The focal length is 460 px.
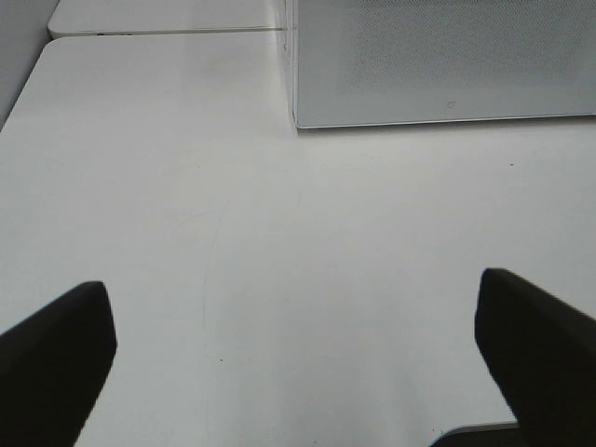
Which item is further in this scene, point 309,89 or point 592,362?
point 309,89

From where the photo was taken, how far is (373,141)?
21.06 inches

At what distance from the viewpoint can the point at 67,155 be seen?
521mm

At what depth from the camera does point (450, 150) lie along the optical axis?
1.718ft

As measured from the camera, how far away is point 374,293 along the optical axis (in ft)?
1.326

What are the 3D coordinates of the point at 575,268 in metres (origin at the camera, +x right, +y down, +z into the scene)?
(0.253, 0.059, 0.420)

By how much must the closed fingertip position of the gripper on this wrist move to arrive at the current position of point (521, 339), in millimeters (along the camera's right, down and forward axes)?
(50, -2, -19)

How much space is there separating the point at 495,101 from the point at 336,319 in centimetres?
31.4

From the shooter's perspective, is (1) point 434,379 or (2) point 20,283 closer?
(1) point 434,379

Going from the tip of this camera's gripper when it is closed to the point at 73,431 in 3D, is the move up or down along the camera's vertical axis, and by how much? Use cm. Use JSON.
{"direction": "down", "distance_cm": 1.9}

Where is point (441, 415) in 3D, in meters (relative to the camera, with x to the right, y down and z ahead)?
(0.106, 0.155, 0.338)

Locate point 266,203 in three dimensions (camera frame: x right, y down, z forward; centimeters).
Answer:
(-3.0, 0.0, 47.4)

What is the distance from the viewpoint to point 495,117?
538 millimetres

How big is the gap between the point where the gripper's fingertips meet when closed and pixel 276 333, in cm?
27.0

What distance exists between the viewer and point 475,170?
0.502 m

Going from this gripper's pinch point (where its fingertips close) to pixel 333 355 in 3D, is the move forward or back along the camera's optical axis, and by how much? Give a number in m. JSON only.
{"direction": "forward", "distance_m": 0.247}

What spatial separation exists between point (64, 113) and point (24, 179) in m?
0.114

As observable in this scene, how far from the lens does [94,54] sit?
0.660 metres

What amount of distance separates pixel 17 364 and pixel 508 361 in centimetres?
10.2

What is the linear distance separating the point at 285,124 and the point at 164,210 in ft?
0.599

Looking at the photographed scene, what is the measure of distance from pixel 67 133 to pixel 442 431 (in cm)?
49.7

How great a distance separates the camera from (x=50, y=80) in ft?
2.025

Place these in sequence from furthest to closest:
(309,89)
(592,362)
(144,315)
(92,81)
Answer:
1. (92,81)
2. (309,89)
3. (144,315)
4. (592,362)

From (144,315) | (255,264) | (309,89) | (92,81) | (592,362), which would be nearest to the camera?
(592,362)

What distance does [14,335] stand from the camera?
92mm

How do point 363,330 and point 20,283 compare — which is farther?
point 20,283

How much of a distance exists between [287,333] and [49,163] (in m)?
0.334
